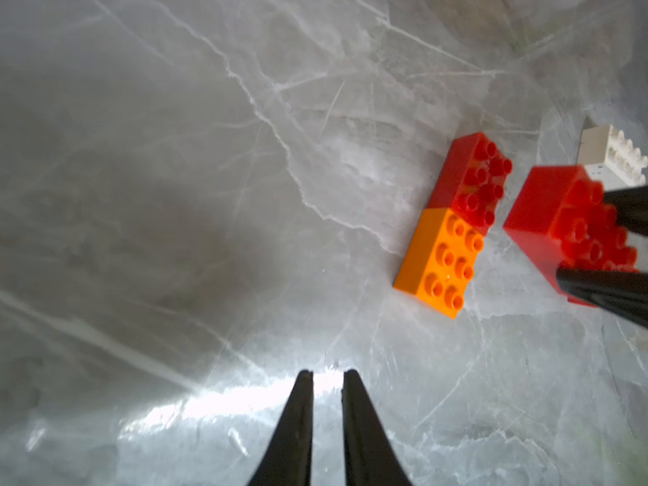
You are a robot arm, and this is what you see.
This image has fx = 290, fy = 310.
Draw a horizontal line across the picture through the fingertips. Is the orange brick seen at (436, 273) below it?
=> no
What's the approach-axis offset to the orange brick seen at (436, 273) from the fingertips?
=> 6.4cm
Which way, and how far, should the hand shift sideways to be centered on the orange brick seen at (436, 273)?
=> right by 5.8cm
